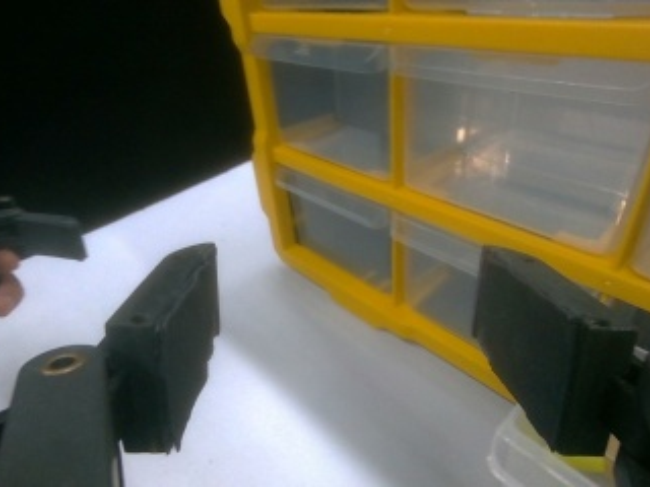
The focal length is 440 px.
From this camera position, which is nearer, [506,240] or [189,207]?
[506,240]

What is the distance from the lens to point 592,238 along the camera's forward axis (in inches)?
7.83

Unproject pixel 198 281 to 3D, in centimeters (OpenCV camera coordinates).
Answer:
(-2.4, 0.7, 8.4)

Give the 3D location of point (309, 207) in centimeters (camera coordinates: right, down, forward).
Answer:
(-1.3, -2.9, 36.3)

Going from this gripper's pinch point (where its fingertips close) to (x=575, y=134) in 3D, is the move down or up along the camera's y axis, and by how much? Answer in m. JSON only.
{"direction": "up", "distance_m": 0.052}

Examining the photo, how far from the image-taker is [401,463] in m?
0.253

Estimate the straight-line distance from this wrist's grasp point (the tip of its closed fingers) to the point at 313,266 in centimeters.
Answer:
25.9

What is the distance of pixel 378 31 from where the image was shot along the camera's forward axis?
8.76 inches

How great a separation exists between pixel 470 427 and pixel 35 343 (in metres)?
0.342

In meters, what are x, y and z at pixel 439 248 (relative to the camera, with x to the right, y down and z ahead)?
(0.065, 0.003, 0.253)

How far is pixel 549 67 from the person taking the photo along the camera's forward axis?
17.3 cm

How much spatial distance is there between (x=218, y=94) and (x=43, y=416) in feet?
1.816

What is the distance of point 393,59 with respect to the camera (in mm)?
221

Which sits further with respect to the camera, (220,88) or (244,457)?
(220,88)

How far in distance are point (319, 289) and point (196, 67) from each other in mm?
325

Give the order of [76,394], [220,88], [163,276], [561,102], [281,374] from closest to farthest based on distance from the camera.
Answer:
[76,394]
[163,276]
[561,102]
[281,374]
[220,88]

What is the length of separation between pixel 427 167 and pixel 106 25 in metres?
0.389

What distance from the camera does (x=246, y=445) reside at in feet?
0.883

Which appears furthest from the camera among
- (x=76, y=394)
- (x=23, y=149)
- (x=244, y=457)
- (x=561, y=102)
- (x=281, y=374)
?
(x=23, y=149)

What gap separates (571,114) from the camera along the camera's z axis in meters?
0.186

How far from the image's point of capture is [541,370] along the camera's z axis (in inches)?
3.10

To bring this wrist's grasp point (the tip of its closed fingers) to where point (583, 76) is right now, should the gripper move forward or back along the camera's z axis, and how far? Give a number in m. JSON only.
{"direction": "forward", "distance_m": 0.051}

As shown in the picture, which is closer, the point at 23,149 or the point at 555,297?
the point at 555,297

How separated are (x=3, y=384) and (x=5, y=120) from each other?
0.845 feet

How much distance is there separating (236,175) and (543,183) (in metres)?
0.433

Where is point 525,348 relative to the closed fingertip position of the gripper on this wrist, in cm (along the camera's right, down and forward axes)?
(3.3, 1.3, -2.9)

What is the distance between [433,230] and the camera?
0.256m
